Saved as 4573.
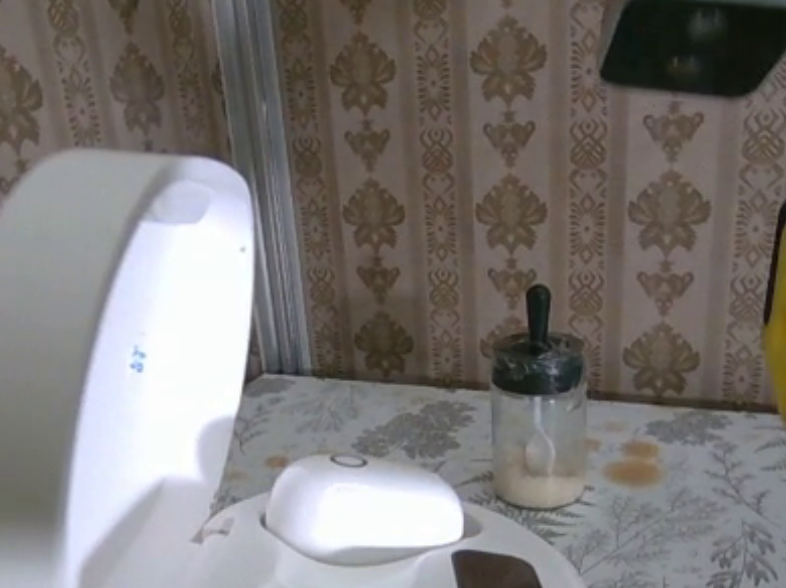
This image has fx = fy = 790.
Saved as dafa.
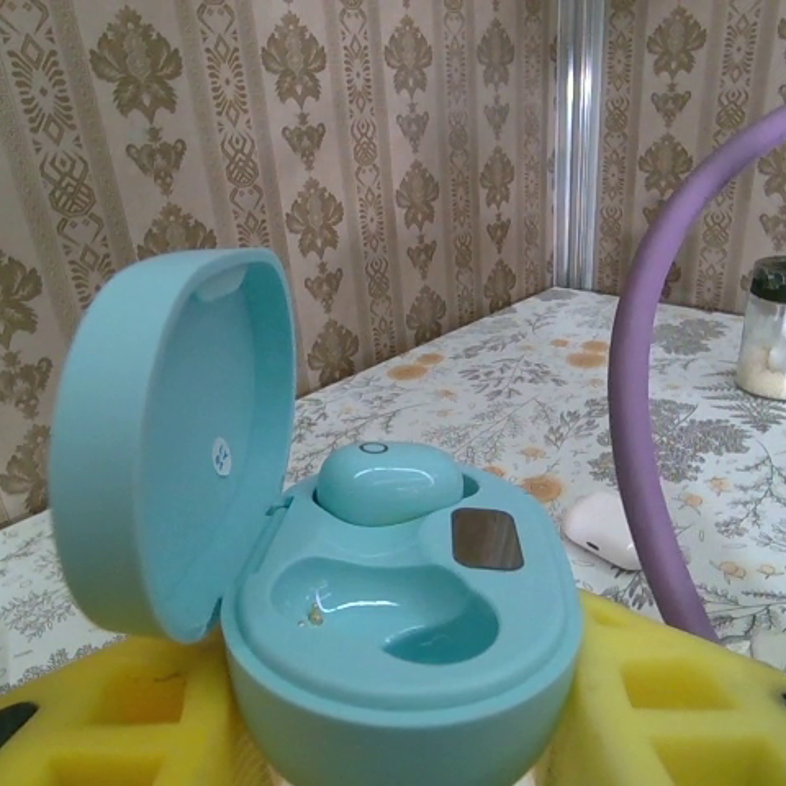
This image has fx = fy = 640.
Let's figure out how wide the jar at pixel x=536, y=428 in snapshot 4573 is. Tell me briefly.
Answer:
roughly 6.2 centimetres
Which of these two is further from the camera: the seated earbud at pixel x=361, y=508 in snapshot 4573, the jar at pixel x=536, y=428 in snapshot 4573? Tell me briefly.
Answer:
That's the jar.
